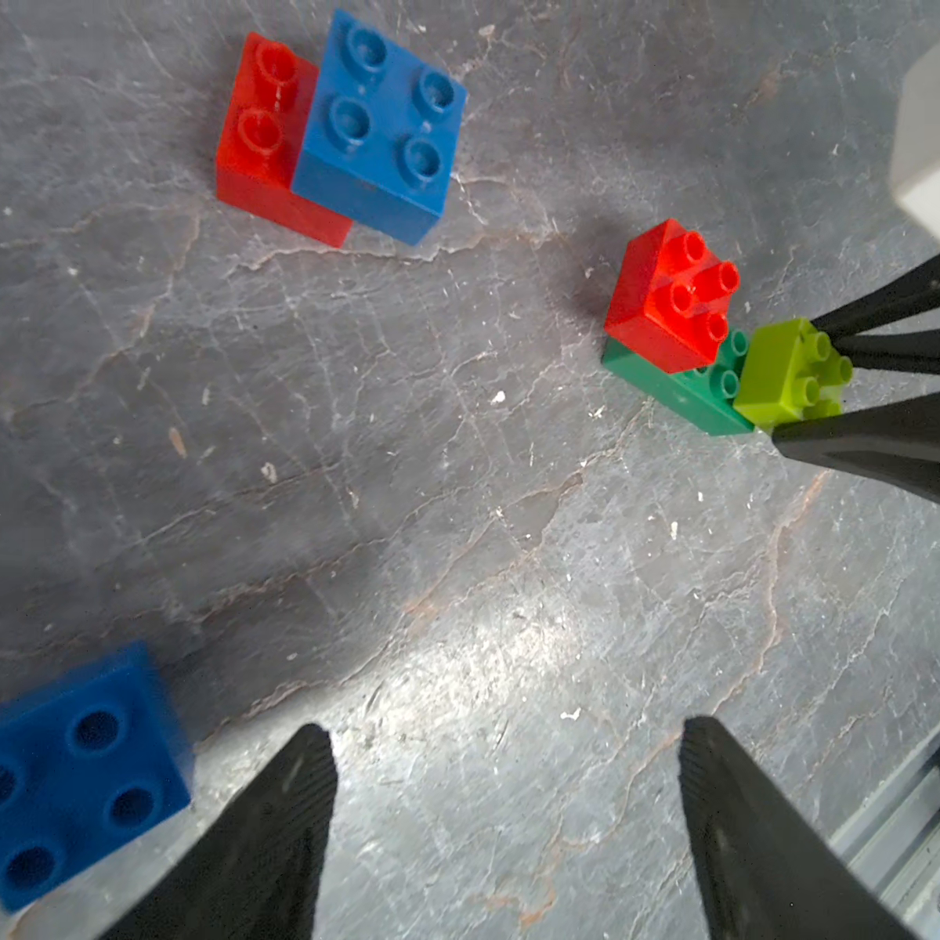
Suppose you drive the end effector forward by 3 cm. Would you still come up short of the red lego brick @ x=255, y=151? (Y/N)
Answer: Y
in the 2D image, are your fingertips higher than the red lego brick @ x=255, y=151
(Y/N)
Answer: N
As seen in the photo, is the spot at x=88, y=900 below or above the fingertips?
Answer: below
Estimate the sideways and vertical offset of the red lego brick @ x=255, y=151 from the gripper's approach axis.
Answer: 5.5 cm to the left, 9.2 cm up
